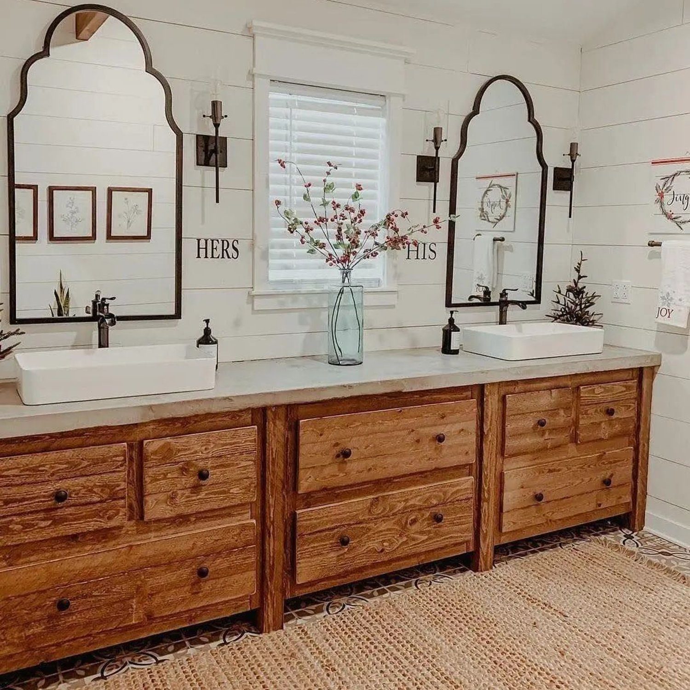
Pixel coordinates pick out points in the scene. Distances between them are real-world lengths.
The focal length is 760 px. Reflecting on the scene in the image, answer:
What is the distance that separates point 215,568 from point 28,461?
0.69 metres

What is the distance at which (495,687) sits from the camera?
2.26 m

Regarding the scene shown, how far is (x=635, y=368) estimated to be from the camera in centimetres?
335

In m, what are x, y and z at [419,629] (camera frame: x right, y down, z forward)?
(0.25, 0.96, 2.56)

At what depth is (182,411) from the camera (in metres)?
2.29

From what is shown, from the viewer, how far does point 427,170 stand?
3.28 m

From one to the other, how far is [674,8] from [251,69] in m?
1.82

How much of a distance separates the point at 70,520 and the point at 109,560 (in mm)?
177

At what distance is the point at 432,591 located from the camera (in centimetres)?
283

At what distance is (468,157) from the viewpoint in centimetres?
339

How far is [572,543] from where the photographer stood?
129 inches

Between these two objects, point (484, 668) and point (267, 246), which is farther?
point (267, 246)

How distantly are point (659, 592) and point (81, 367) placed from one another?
223 cm

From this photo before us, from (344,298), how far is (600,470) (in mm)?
1363

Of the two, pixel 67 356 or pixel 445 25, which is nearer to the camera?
pixel 67 356

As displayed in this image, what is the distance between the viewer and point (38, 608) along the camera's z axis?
7.10 feet

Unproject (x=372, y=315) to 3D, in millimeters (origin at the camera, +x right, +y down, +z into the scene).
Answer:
(119, -125, 3254)

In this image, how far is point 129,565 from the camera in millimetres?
2281

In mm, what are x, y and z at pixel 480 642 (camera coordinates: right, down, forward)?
(441, 972, 2492)

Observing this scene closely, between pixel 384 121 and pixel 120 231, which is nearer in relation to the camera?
pixel 120 231

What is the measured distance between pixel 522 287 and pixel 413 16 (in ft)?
4.30
